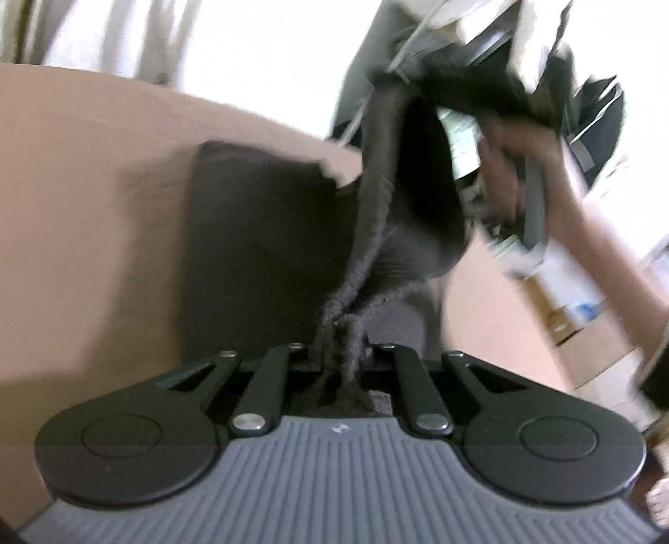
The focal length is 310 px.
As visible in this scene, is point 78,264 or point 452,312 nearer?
point 78,264

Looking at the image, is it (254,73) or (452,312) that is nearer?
(452,312)

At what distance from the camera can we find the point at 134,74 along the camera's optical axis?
56.1 centimetres

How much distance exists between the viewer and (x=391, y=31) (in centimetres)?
90.7

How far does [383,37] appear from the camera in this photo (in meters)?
0.917

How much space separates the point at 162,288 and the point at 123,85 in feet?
1.458

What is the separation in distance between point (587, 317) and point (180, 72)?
12.289ft

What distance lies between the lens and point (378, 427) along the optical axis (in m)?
0.060

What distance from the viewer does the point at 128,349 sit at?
0.183m

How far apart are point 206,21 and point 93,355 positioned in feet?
2.373

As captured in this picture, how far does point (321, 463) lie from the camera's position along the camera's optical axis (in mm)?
49

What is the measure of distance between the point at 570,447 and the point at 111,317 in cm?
26.6

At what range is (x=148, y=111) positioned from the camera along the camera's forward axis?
372mm

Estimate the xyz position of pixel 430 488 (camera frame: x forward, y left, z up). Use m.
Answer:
(0.043, -0.016, -0.040)

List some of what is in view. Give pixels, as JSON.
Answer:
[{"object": "sweater", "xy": [268, 234]}]

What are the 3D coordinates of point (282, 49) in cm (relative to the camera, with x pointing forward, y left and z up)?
(65.5, 14.9, 56.3)

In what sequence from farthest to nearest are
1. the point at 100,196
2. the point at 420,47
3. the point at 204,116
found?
1. the point at 420,47
2. the point at 204,116
3. the point at 100,196

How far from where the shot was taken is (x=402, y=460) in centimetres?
4.9
